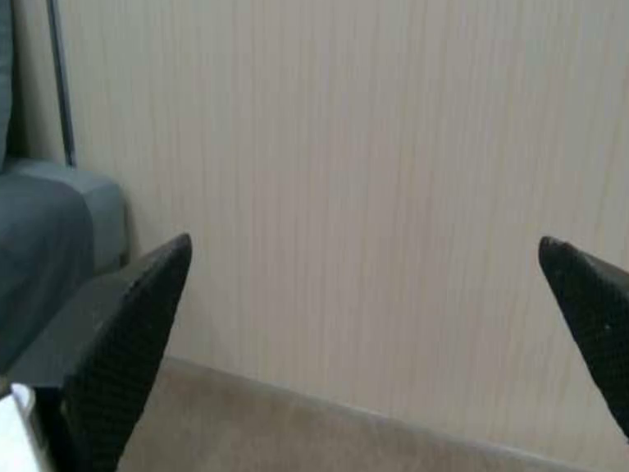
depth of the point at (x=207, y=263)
72.3 centimeters
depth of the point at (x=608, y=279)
9.1 centimeters
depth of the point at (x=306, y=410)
72.6 centimeters
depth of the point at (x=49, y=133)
74.8 centimeters
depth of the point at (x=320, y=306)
67.6 centimeters
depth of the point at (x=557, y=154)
50.0 centimeters
